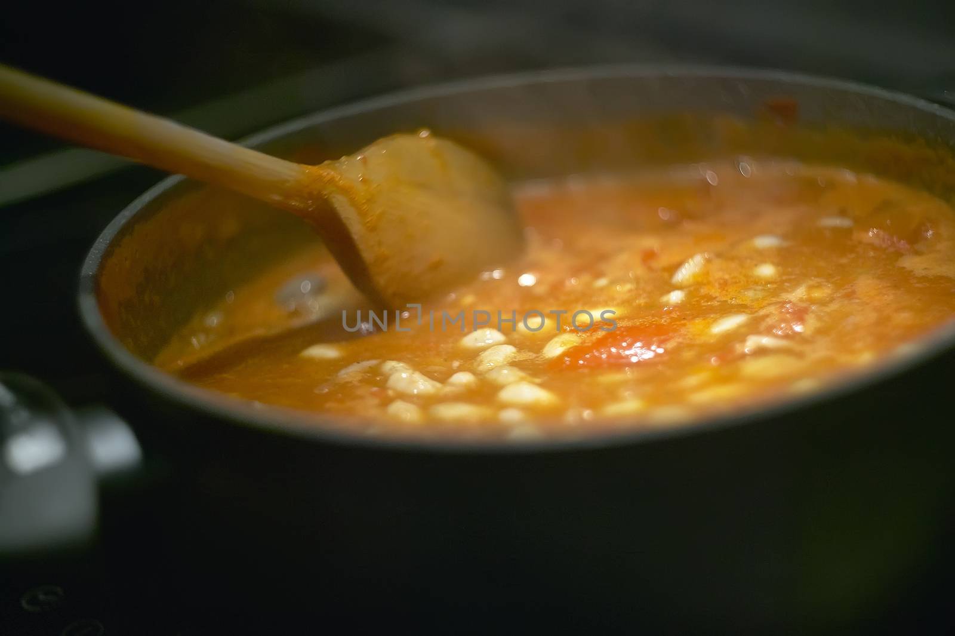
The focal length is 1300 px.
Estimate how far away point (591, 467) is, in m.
0.221
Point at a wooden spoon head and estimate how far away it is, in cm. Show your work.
Pixel: (415, 217)
Endpoints: (314, 186), (520, 230)
Apparent size = √((520 − 314)² + (230 − 186)²) = 211 px
True size ≈ 5.7 cm
Depth = focal length × true size / apparent size = 1300 × 5.7 / 211 = 35.1 cm
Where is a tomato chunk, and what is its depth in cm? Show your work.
Pixel: (620, 347)
Endpoints: (554, 364), (674, 334)
Apparent size = √((674 − 554)² + (364 − 334)²) = 124 px
True size ≈ 2.9 cm
Depth = focal length × true size / apparent size = 1300 × 2.9 / 124 = 30.4 cm
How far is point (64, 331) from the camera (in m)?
0.367
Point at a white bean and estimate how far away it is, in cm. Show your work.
Pixel: (526, 395)
Endpoints: (498, 393), (557, 398)
Apparent size = √((557 − 498)² + (398 − 393)²) = 59 px
True size ≈ 1.3 cm
Depth = focal length × true size / apparent size = 1300 × 1.3 / 59 = 28.6 cm
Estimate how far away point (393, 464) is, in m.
0.226
